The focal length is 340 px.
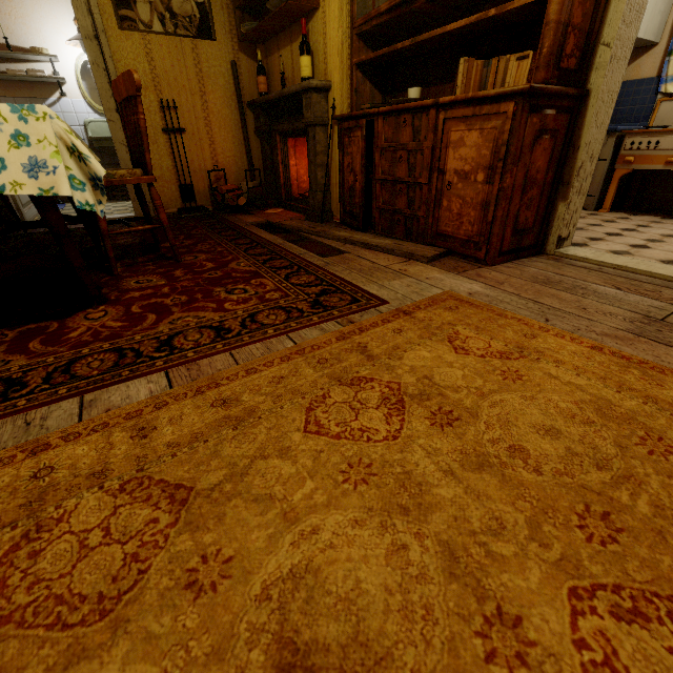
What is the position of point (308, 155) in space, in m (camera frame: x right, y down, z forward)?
(-0.30, -1.96, 3.64)

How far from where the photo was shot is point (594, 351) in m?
1.25

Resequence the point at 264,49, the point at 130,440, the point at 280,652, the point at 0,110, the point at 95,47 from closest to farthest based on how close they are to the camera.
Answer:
the point at 280,652 → the point at 130,440 → the point at 0,110 → the point at 95,47 → the point at 264,49

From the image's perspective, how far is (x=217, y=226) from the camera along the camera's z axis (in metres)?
3.50

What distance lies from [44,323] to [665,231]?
4.45 m

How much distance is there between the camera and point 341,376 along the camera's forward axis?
1148 mm

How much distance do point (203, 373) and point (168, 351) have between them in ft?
0.76

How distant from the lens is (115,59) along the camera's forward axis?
3.50 m

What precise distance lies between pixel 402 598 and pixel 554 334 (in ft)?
3.90

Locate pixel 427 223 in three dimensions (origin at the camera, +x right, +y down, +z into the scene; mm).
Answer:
(685, -852, 2535)

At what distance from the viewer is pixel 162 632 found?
550mm

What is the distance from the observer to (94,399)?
1104 millimetres

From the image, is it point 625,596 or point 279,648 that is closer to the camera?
point 279,648

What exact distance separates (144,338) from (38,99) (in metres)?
6.35

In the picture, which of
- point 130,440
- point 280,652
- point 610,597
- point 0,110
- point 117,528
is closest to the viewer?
point 280,652

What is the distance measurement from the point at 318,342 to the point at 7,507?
97 cm

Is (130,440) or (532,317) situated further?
(532,317)

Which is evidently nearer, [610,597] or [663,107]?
[610,597]

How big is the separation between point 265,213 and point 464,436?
391cm

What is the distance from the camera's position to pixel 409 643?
1.74ft

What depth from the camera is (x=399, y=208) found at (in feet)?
9.01

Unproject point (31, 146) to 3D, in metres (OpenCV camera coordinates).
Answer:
(-1.19, -0.74, 1.31)

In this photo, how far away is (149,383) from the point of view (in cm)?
117
